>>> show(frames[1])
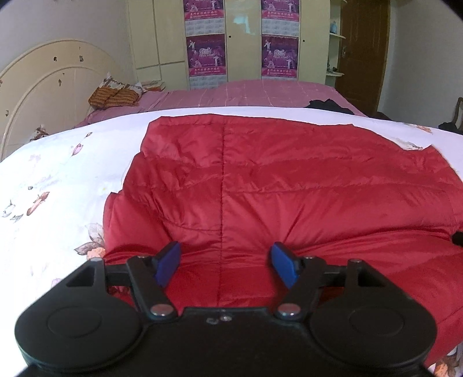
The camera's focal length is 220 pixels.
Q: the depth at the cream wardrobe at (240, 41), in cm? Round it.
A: About 172 cm from the camera.
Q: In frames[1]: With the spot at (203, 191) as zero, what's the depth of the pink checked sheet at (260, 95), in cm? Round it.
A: The pink checked sheet at (260, 95) is farther by 112 cm.
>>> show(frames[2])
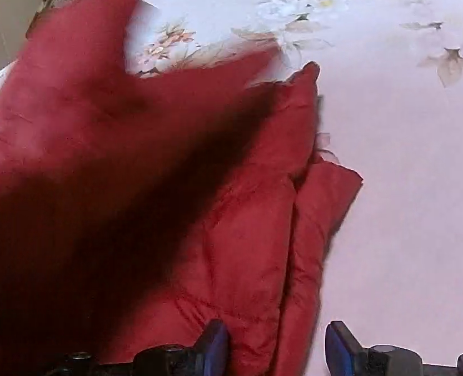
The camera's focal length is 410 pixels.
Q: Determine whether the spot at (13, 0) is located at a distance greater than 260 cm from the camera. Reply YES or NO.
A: NO
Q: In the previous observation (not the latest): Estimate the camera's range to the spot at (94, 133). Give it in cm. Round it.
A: Looks like 35 cm.
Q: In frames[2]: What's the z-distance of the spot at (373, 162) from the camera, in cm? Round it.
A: Around 24 cm.
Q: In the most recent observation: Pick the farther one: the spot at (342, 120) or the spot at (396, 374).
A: It's the spot at (342, 120).
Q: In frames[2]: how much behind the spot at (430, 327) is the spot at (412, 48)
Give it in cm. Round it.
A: Just about 15 cm.
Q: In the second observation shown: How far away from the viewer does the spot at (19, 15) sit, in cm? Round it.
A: 170 cm, roughly.
